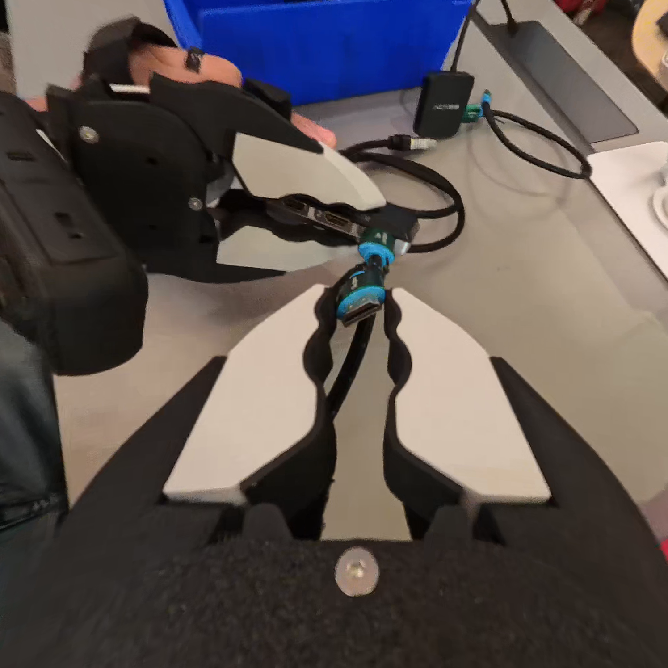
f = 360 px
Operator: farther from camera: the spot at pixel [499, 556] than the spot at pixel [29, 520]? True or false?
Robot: False
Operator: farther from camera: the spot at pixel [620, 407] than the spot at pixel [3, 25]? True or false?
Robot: False
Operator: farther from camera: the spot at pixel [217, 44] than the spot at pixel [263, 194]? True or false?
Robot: True
